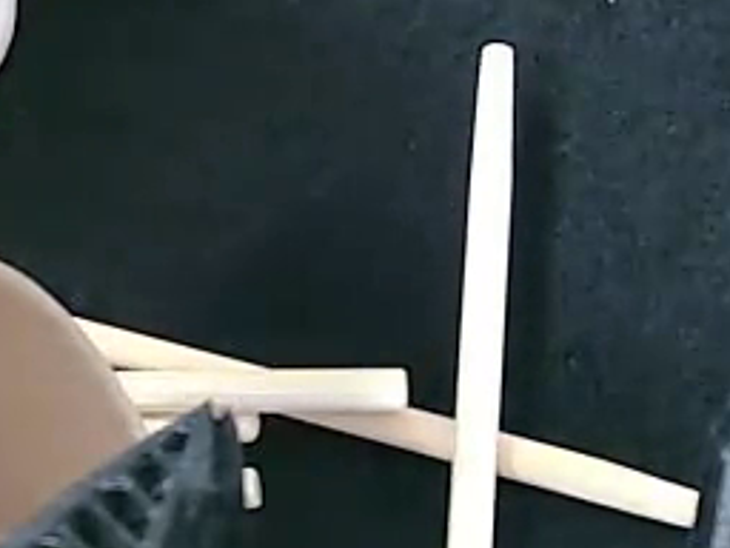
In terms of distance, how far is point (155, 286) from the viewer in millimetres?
191

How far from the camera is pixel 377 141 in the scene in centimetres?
19.4

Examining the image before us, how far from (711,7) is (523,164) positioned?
3.7 centimetres

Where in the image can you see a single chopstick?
(477, 266)

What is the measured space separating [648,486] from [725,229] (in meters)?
0.04

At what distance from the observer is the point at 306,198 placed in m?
0.19

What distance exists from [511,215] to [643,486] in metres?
0.04

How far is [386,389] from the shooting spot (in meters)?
0.17

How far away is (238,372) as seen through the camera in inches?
7.12

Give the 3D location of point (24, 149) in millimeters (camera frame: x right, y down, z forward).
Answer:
(-53, -19, 200)

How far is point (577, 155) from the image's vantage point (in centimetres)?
19.0

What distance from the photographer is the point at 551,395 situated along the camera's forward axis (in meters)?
0.18

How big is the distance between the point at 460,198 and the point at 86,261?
0.06 meters

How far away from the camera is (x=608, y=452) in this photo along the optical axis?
17.7cm

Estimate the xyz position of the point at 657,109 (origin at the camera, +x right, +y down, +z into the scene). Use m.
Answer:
(0.043, -0.024, 0.190)
